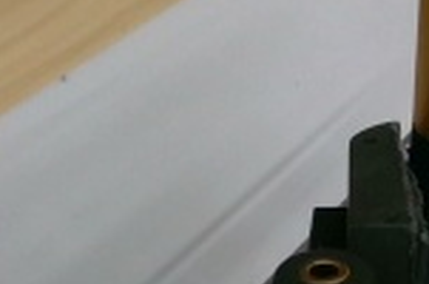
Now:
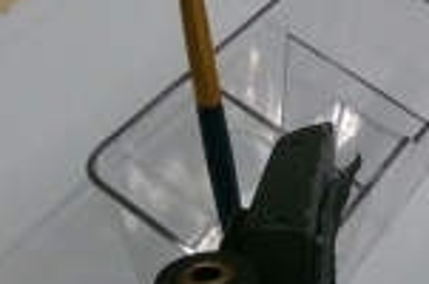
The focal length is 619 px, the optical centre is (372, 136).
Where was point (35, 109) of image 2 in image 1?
[91, 196]
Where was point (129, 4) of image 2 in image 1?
[194, 78]
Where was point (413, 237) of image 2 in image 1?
out of view
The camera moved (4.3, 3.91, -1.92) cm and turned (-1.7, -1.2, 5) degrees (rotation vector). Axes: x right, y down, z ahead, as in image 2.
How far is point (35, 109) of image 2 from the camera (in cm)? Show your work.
In image 1: (91, 196)
Lens distortion: small
With the camera's turn undone = (91, 196) rotated by (1.7, 1.2, -5) degrees = (113, 200)
Parallax in y = 200 − 109 = 91 px
Pixels from centre = 200 − 136 = 64 px
Depth = (focal length × move down − pixels from centre × move ahead) ÷ parallax = (619 × 3.91 − 64 × (-1.92)) ÷ 91 = (2420.29 − (-122.88)) ÷ 91 = 2543.17 ÷ 91 = 27.9 cm
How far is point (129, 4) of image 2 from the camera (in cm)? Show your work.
In image 1: (194, 78)
Lens distortion: small
With the camera's turn undone = (194, 78) rotated by (1.7, 1.2, -5) degrees = (202, 75)
Parallax in x = 202 − 129 = 73 px
Pixels from centre = 202 − 372 = -170 px
Depth = (focal length × move right − pixels from centre × move ahead) ÷ parallax = (619 × 4.3 − (-170) × (-1.92)) ÷ 73 = (2661.7 − 326.4) ÷ 73 = 2335.3 ÷ 73 = 32.0 cm
